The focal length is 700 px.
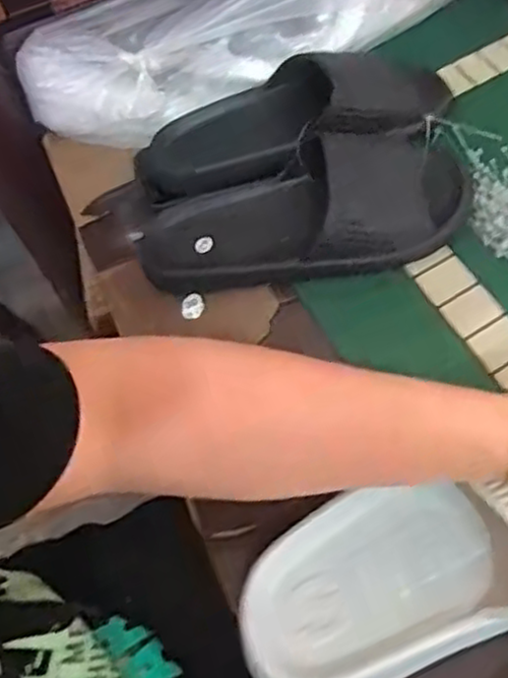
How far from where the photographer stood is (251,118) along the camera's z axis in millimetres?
586

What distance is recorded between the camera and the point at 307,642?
43.4 centimetres

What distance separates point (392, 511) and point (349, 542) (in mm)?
31

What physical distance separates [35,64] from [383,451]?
465 millimetres

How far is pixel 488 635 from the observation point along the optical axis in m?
0.43

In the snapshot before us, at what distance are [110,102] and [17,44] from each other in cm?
9.4

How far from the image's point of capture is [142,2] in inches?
23.22

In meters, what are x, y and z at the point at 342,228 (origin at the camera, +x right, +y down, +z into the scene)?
(0.066, -0.084, 0.520)

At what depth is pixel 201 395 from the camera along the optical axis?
15.67 inches

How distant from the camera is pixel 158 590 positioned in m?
0.59

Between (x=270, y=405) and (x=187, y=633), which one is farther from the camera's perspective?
(x=187, y=633)

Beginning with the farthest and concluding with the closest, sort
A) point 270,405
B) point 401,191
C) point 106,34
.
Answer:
point 106,34 → point 401,191 → point 270,405

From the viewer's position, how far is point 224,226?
0.57 metres

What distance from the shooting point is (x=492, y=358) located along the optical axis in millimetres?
510

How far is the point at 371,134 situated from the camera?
55.0 cm

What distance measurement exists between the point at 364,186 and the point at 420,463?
226 millimetres

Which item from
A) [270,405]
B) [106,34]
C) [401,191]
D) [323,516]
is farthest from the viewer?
[106,34]

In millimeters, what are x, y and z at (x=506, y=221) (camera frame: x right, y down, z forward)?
(202, -94, 544)

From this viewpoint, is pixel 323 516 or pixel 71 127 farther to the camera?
pixel 71 127

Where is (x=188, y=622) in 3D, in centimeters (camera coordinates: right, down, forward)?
(-4.4, 19.4, 59.0)

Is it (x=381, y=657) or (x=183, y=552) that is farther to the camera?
(x=183, y=552)

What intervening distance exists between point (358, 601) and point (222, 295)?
0.23 metres

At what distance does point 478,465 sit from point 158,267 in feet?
0.98
